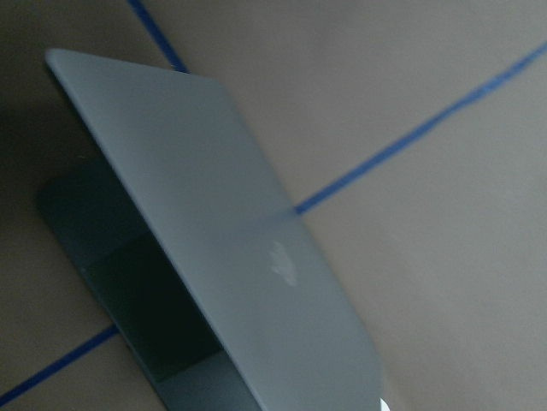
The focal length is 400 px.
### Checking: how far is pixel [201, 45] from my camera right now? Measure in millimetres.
about 356mm

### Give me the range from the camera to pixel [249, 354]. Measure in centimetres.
about 18.4cm

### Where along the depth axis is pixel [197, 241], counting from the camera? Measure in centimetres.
about 19.1cm

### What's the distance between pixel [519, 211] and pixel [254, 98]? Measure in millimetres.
about 265mm

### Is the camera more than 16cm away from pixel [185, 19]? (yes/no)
yes

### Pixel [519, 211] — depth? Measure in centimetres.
about 36.5cm

